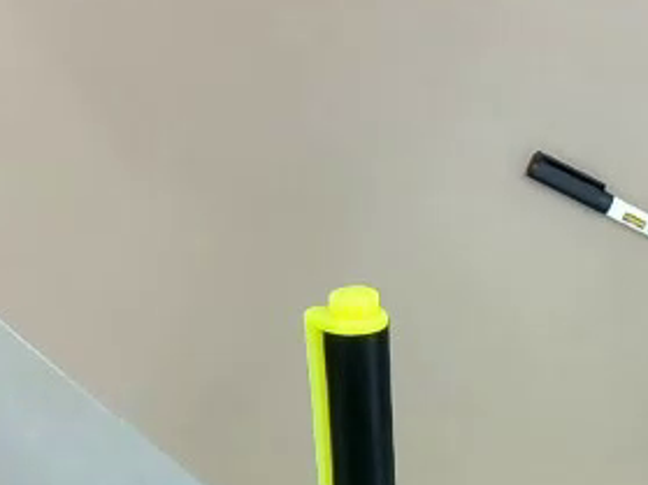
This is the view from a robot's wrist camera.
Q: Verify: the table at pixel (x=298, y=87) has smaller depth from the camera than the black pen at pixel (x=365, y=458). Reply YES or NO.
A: NO.
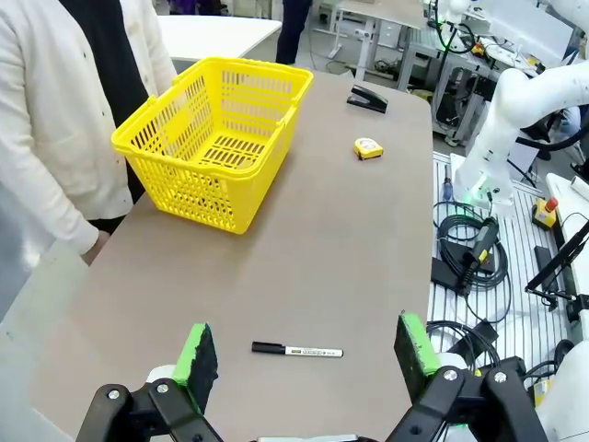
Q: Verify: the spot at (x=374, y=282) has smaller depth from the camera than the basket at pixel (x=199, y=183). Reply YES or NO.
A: NO.
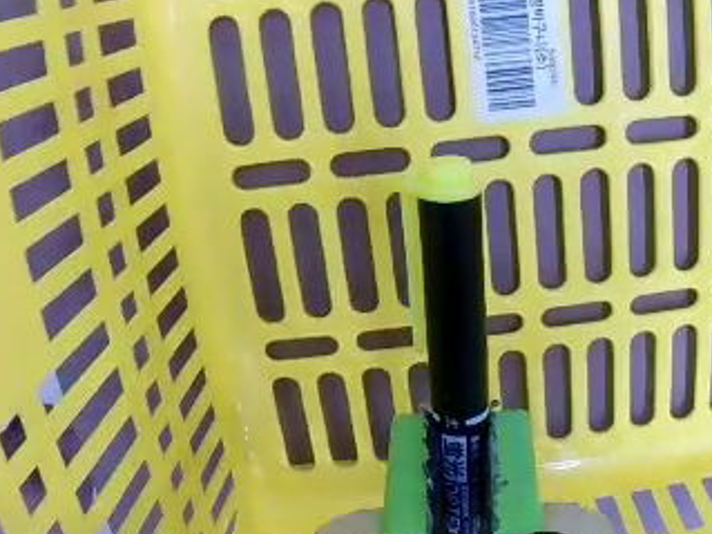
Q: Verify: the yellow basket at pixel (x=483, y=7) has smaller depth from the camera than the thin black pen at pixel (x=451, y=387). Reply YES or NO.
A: NO.
